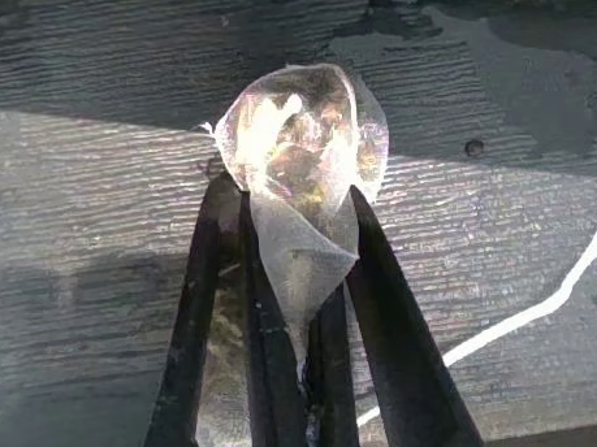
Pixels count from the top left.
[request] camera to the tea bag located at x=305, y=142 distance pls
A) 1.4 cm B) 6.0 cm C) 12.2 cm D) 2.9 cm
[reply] C
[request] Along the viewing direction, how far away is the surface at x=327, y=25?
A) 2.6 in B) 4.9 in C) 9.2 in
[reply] B
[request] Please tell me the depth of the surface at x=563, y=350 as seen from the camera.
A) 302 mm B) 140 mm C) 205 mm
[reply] B
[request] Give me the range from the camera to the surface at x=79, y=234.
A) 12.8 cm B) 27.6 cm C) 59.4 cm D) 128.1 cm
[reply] A
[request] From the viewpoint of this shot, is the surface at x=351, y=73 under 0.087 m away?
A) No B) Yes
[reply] A
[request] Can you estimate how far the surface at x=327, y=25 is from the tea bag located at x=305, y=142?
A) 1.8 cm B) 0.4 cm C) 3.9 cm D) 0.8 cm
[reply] A
